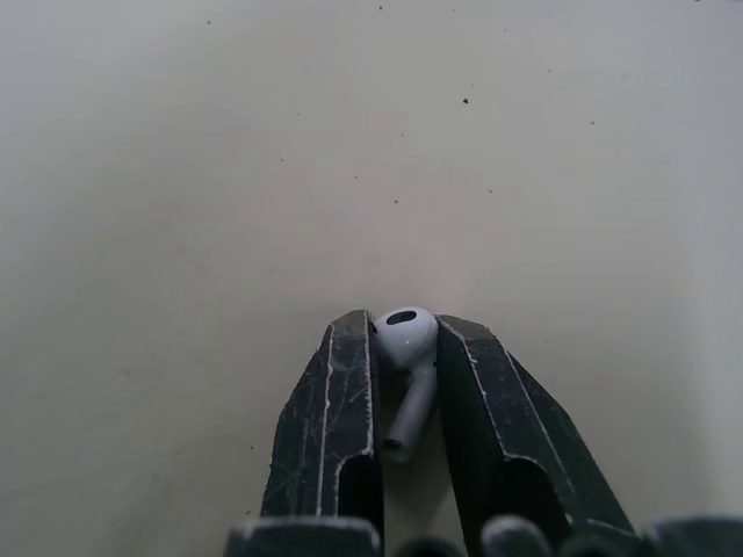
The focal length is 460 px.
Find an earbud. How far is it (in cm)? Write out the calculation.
Location: (409, 330)
Endpoints: (404, 307), (415, 446)
Span in pixels = sqrt((415 - 404)^2 + (446 - 307)^2) = 139 px
Actual span ≈ 2.7 cm
Depth = focal length * actual span / span in pixels = 460 * 2.7 / 139 = 8.9 cm
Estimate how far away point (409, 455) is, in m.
0.086
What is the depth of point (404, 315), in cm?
9.4
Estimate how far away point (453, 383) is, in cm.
8.2
